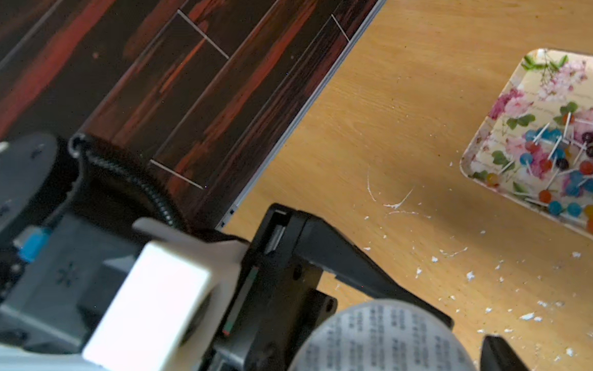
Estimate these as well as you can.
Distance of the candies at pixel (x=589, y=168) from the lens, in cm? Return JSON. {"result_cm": 32.9}
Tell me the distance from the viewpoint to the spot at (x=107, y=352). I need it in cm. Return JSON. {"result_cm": 10.0}
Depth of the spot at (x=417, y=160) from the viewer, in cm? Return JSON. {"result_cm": 49.9}
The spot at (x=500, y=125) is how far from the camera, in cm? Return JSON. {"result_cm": 42.7}
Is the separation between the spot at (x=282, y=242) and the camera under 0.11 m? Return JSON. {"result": false}
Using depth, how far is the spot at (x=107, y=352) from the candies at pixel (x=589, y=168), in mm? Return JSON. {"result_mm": 446}
